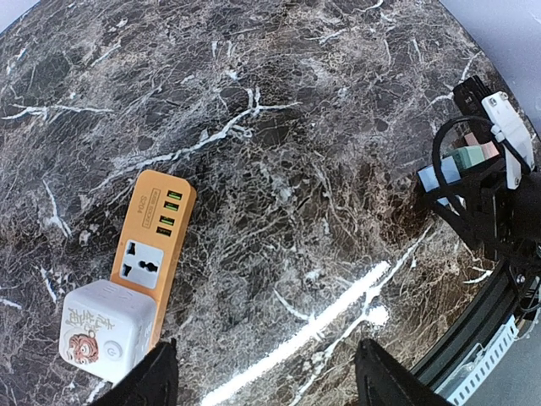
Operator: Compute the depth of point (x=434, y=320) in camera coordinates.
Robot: The depth is 272 millimetres.
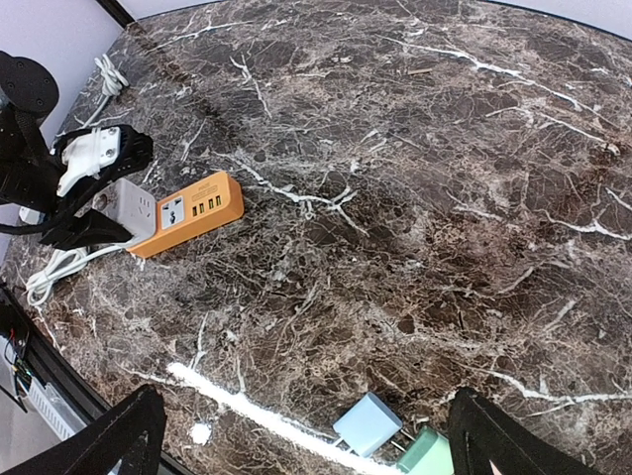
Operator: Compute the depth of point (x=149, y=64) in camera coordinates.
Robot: The depth is 549 millimetres.
